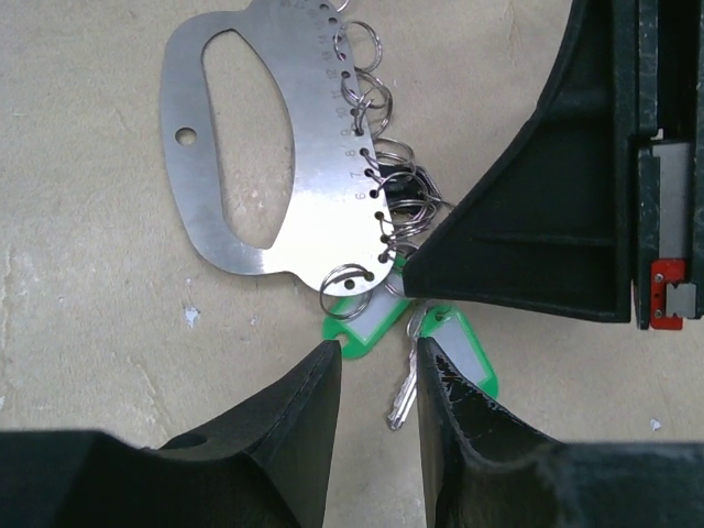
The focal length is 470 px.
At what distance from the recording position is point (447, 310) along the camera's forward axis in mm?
197

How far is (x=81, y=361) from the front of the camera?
6.78 inches

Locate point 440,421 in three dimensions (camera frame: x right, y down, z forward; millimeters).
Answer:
(16, 28, 81)

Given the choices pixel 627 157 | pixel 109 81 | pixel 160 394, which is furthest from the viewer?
pixel 109 81

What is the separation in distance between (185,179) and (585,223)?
0.149m

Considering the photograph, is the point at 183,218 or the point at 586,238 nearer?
the point at 586,238

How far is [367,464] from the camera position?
0.588 ft

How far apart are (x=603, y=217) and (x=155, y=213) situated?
15.8 cm

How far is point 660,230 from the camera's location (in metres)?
0.109

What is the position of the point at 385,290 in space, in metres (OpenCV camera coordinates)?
(0.014, 0.011, 0.197)

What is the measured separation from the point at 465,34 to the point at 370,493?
0.221 metres

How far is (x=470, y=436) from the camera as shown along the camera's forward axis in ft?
0.237

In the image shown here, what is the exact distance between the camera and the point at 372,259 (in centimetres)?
19.8

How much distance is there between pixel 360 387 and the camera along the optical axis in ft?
0.611

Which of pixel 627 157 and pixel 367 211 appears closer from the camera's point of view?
pixel 627 157

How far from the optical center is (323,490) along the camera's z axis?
110mm

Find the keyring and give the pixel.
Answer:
(261,143)

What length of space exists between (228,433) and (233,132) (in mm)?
154
